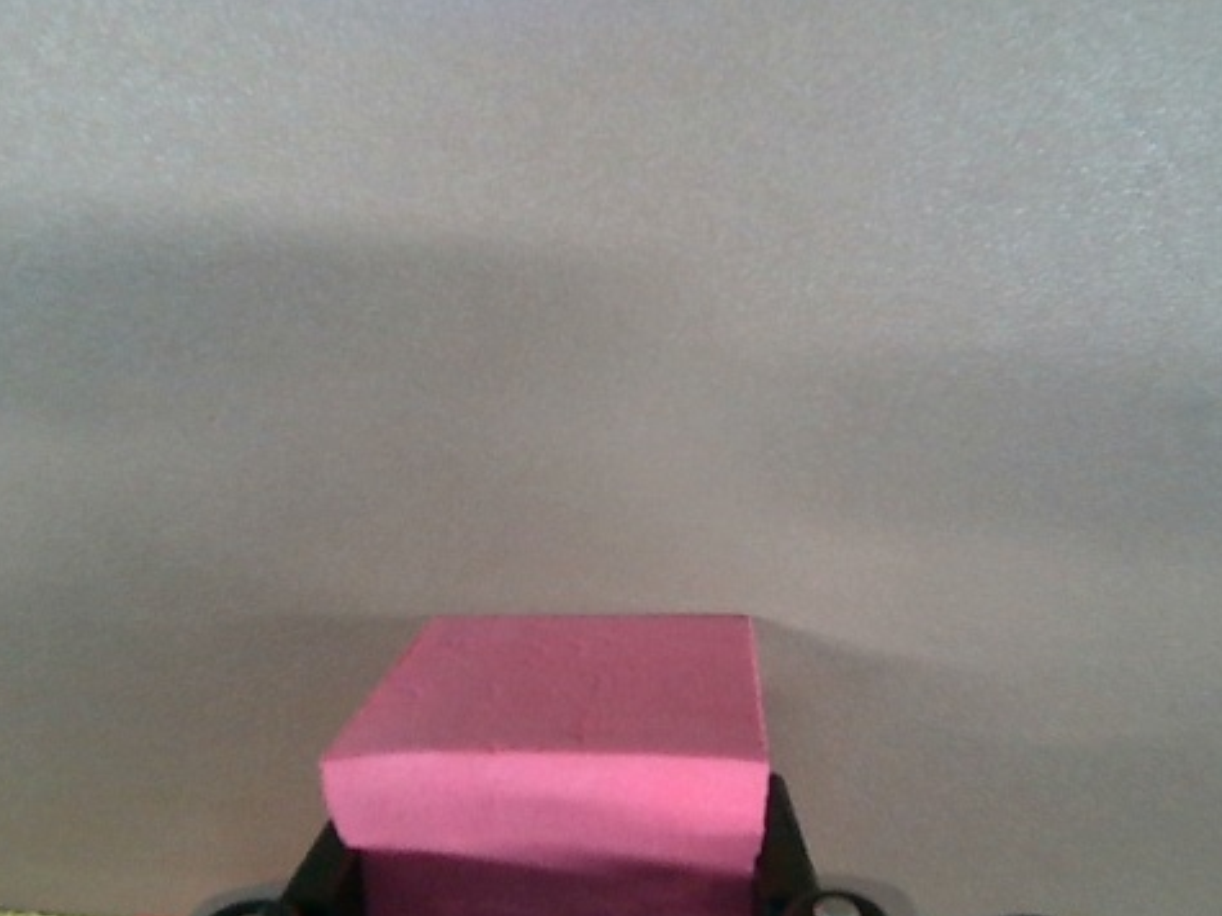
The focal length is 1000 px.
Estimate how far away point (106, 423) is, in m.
0.18
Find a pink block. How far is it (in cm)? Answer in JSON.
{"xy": [544, 786], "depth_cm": 12.4}
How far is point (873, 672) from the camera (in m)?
0.18
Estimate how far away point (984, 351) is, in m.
0.17
